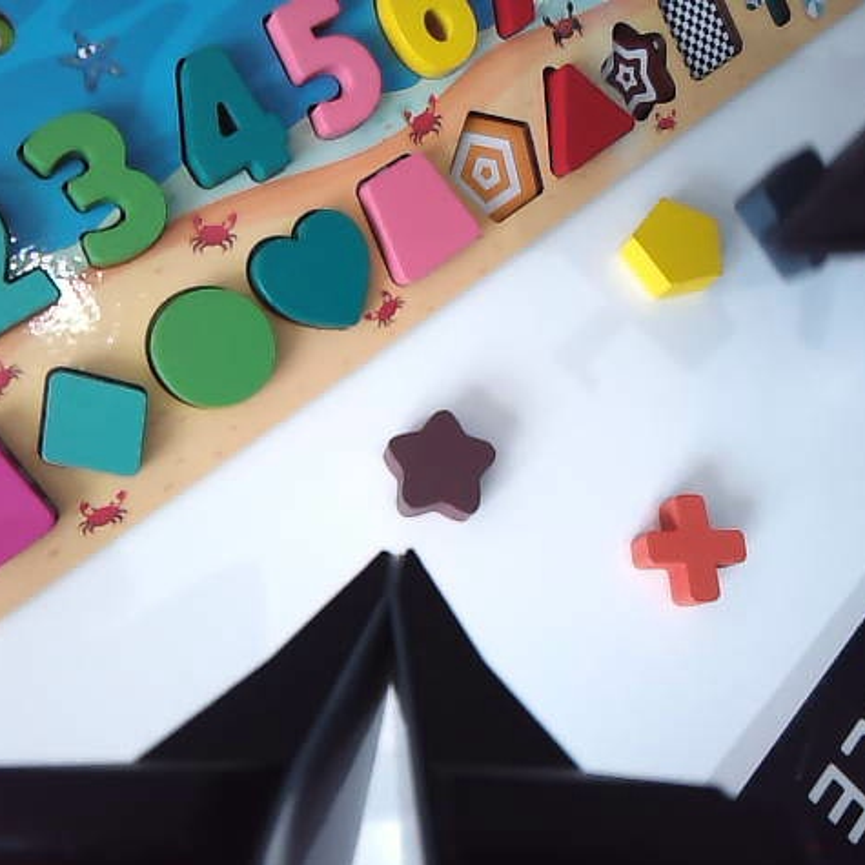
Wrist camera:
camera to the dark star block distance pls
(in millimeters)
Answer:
259
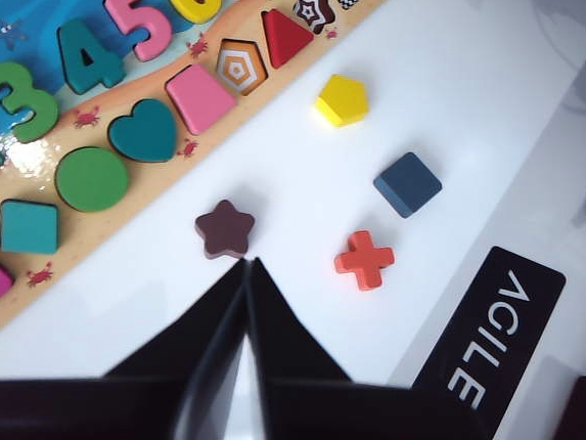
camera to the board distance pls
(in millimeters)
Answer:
240
